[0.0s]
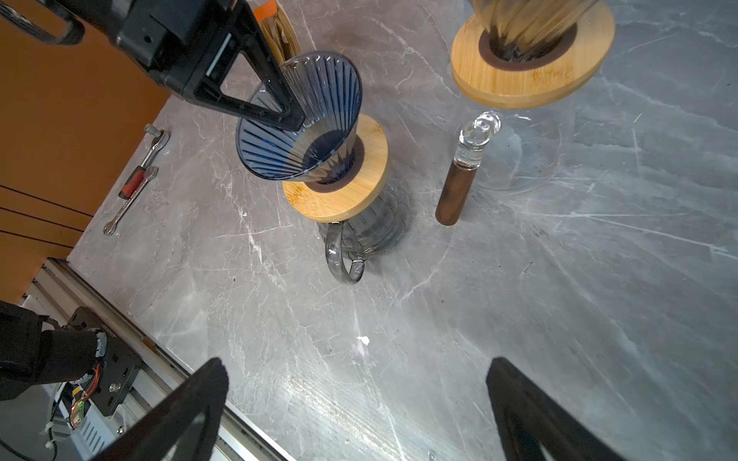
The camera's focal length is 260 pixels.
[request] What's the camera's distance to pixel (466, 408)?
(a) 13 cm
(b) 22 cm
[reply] b
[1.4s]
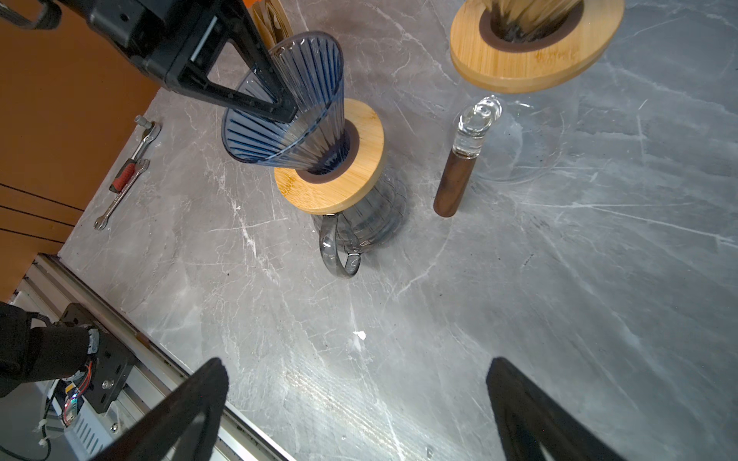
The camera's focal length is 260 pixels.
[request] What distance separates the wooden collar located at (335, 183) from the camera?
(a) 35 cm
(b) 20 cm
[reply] b
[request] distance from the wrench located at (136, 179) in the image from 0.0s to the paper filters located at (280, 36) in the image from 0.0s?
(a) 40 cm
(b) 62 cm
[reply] a
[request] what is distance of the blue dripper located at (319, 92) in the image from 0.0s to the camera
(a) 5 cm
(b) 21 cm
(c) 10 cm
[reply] b
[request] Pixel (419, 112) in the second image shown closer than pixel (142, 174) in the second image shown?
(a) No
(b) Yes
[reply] b
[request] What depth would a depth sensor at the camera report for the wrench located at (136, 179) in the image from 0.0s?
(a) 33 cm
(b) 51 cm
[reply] b
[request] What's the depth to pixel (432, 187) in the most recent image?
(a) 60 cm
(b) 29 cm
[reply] b
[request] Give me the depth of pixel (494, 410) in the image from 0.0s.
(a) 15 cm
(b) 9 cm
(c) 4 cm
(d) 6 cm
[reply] b
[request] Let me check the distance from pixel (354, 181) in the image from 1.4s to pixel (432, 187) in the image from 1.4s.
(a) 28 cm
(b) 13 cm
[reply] b
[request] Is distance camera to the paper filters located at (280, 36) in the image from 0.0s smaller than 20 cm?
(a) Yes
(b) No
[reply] b
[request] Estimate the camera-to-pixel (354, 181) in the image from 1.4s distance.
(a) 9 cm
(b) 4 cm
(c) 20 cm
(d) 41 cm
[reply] c
